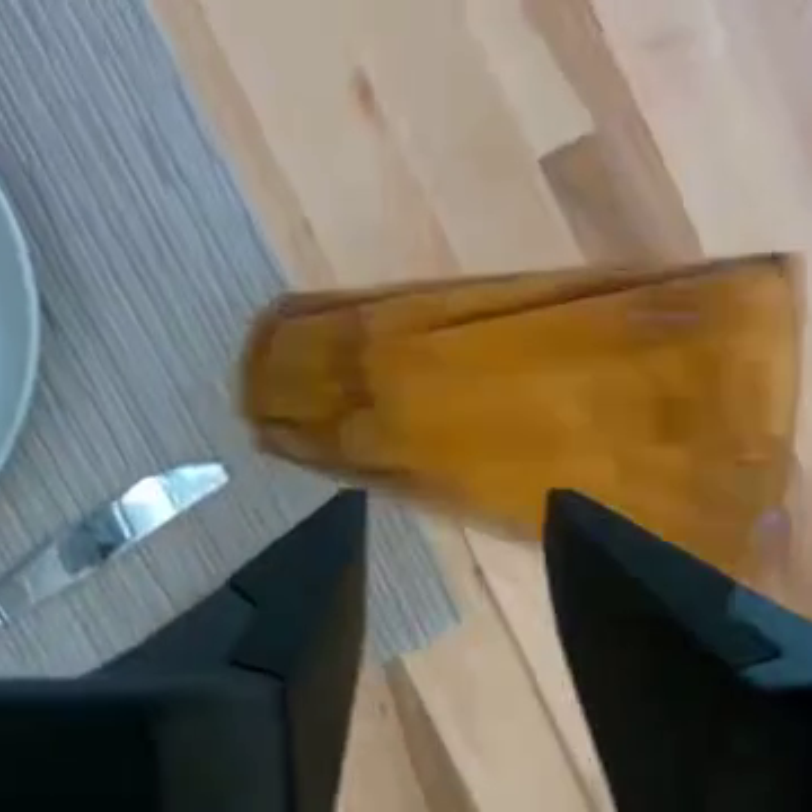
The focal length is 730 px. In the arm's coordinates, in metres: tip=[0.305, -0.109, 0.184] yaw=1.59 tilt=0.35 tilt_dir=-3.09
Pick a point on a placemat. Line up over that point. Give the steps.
Placemat: at (46, 75)
Going straight down, the gripper lands at: (443, 448)
Offset right in the image ≈ -0.162 m
Offset up in the image ≈ 0.152 m
Image right, in the arm's axes = (cos(yaw), sin(yaw)) = (cos(1.59), sin(1.59)) = (-0.019, 1.000)
Image up, in the arm's axes = (-sin(yaw), cos(yaw)) = (-1.000, -0.019)
Move = offset right · image right + offset up · image up = -0.162 · (-0.019, 1.000) + 0.152 · (-1.000, -0.019) = (-0.149, -0.165) m
New position = tip + move = (0.305, -0.109) + (-0.149, -0.165) = (0.156, -0.274) m
Length of the move = √((-0.149)² + (-0.165)²) = 0.222 m
Already lined up (within 0.02 m)? 0.222 ≥ 0.02, so no
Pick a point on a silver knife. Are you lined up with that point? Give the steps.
Silver knife: at (118, 526)
Going straight down, the gripper lands at: (443, 448)
Offset right in the image ≈ -0.134 m
Offset up in the image ≈ -0.031 m
Image right, in the arm's axes = (cos(yaw), sin(yaw)) = (cos(1.59), sin(1.59)) = (-0.019, 1.000)
Image up, in the arm's axes = (-sin(yaw), cos(yaw)) = (-1.000, -0.019)
Move = offset right · image right + offset up · image up = -0.134 · (-0.019, 1.000) + (-0.031) · (-1.000, -0.019) = (0.034, -0.133) m
New position = tip + move = (0.305, -0.109) + (0.034, -0.133) = (0.339, -0.242) m
Length of the move = √(0.034² + (-0.133)²) = 0.137 m
Lined up (within 0.02 m)? 0.137 ≥ 0.02, so no
